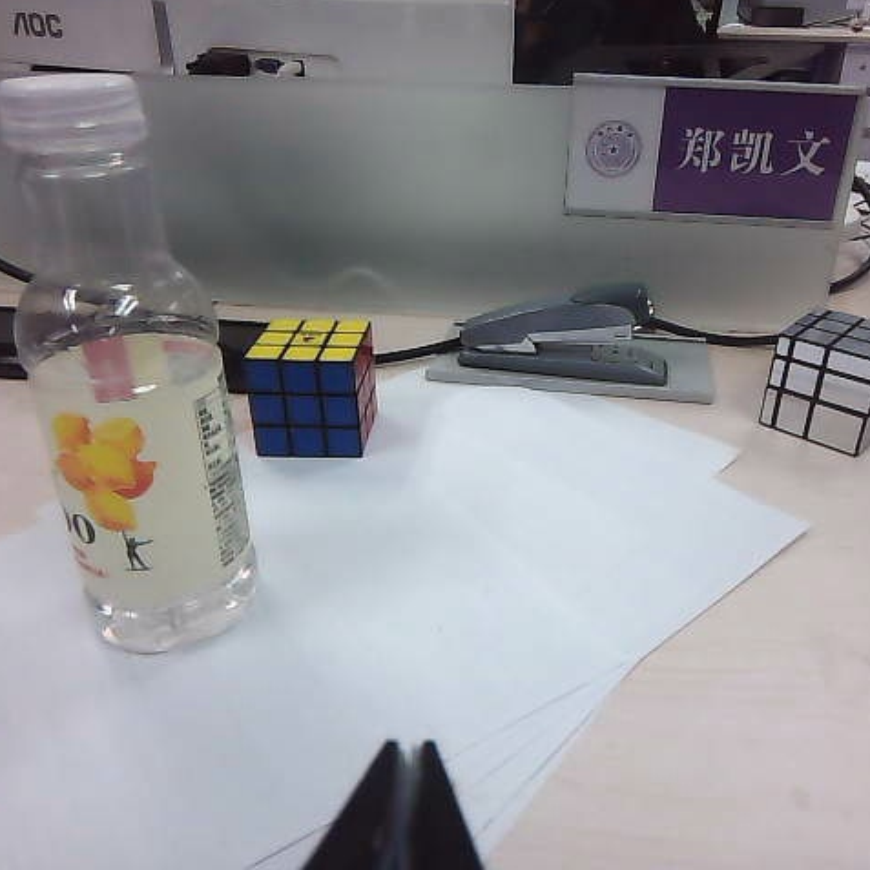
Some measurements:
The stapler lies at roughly 0.526 metres from the camera.
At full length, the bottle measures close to 0.201 metres.
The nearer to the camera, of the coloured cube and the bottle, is the bottle.
